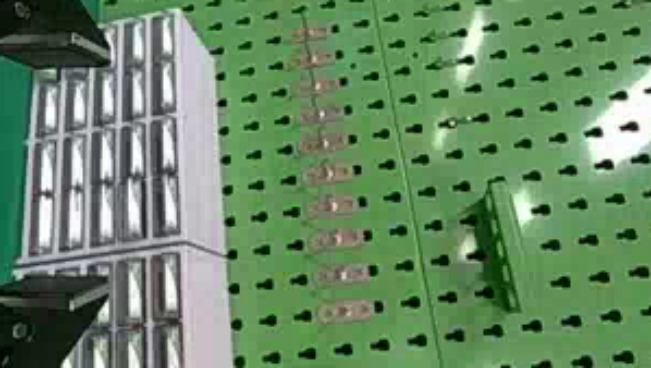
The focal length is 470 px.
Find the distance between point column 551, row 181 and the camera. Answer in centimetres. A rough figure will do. 67 cm.
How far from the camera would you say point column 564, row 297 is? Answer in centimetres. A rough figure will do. 63 cm.
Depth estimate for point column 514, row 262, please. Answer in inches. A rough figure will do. 22 in.
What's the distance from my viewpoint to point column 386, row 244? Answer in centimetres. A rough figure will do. 67 cm.
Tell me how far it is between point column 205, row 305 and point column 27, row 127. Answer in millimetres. 347 mm.
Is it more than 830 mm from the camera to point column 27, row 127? No.
